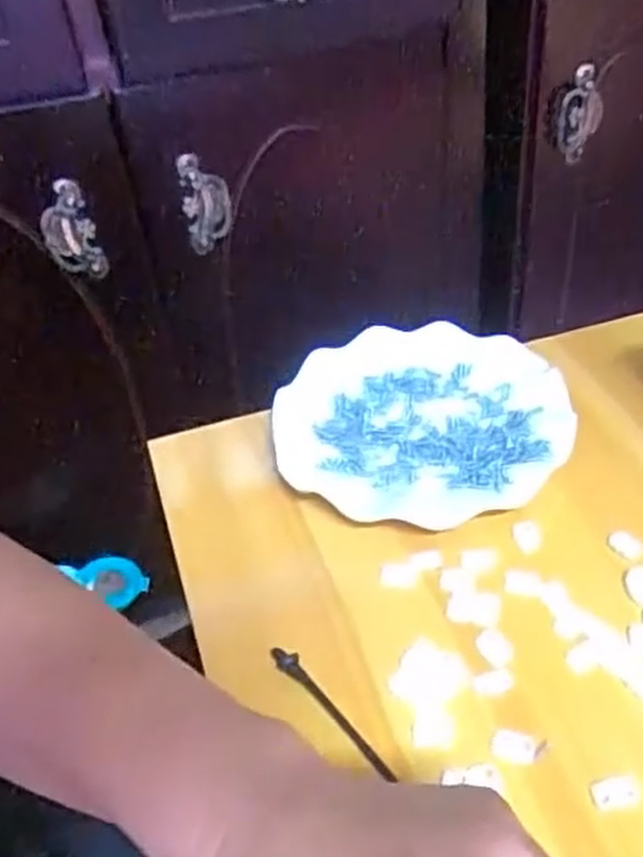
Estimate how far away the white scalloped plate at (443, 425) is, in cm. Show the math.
Edge pixels: (270, 425), (578, 425)
Physical size ≈ 19.9 cm
Size in pixels = 578 − 270 = 308 px
Focal length ≈ 840 px
Depth = focal length × physical size / size in pixels = 840 × 19.9 / 308 = 54.3 cm
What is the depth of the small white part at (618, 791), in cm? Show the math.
Edge pixels: (589, 793), (641, 793)
Physical size ≈ 2.2 cm
Size in pixels = 641 − 589 = 52 px
Depth = focal length × physical size / size in pixels = 840 × 2.2 / 52 = 35.5 cm
